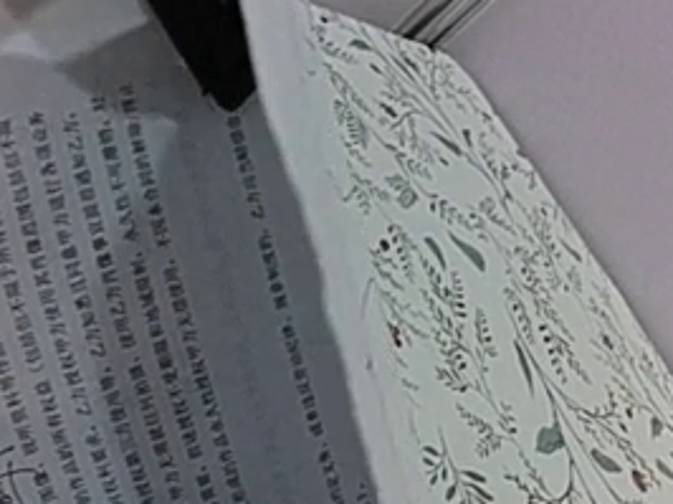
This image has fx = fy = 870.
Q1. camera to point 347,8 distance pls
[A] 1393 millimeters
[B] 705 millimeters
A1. B

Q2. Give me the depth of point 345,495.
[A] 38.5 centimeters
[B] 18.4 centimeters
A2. B

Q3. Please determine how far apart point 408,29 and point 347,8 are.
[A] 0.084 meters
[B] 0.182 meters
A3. A

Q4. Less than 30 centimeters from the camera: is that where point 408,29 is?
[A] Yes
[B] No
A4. B

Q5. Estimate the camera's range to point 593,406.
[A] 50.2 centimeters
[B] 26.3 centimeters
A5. A

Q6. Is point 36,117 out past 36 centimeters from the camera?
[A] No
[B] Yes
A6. A

